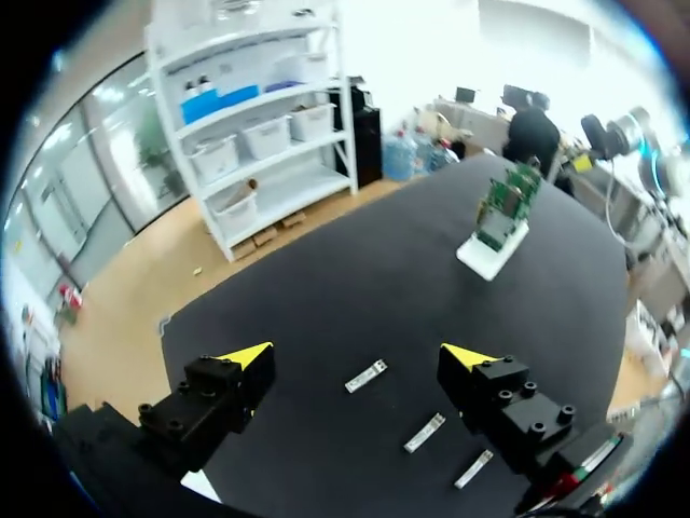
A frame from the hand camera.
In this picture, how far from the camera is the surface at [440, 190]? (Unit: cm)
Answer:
52.6
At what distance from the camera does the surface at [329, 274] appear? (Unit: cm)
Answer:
36.5
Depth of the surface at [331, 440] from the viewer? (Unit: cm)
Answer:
20.0
